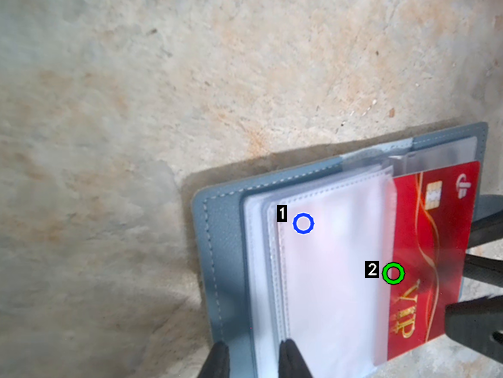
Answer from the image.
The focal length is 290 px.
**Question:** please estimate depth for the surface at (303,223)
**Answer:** The surface at (303,223) sits about 9.9 cm away.

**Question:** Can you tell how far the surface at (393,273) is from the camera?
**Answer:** Close to 12.2 cm.

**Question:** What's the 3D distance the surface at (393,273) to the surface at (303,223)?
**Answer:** Straight line: 5.4 cm.

